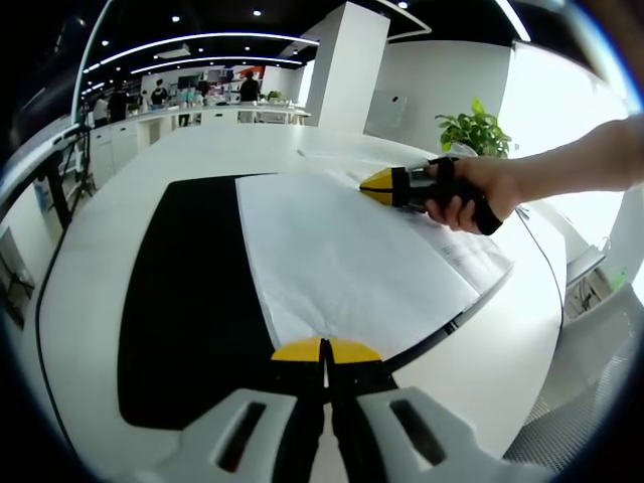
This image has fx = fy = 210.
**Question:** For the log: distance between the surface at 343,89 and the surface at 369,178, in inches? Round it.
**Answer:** ~110 in

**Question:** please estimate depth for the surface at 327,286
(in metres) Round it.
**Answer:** ~0.16 m

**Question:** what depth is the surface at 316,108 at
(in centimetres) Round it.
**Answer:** ~246 cm

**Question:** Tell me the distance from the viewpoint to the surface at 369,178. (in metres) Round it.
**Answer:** ~0.27 m

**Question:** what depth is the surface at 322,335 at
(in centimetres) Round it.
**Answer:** ~12 cm

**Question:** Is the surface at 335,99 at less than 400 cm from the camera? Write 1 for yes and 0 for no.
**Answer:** 1

